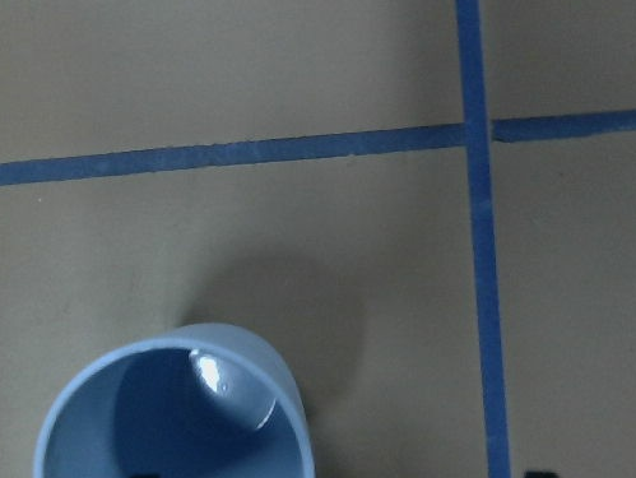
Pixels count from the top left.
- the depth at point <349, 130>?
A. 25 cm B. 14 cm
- A
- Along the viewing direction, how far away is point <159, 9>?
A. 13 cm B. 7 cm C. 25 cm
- C
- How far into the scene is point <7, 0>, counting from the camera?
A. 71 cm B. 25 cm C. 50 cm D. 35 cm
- B
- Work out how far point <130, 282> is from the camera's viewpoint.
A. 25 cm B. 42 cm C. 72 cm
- A
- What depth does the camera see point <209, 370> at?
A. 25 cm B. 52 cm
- A
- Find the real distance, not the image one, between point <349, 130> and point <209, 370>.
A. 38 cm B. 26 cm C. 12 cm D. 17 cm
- C
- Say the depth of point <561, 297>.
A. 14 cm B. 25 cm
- B
